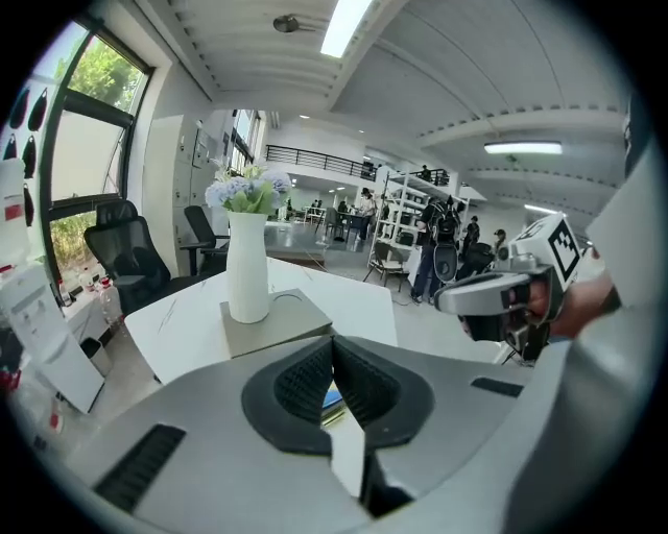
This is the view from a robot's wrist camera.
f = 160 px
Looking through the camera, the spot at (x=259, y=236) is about 30 cm away.
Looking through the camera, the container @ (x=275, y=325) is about 33 cm away.
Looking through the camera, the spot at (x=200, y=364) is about 23 cm away.
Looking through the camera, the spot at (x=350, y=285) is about 70 cm away.
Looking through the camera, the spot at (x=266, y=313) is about 35 cm away.
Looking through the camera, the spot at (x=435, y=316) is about 186 cm away.
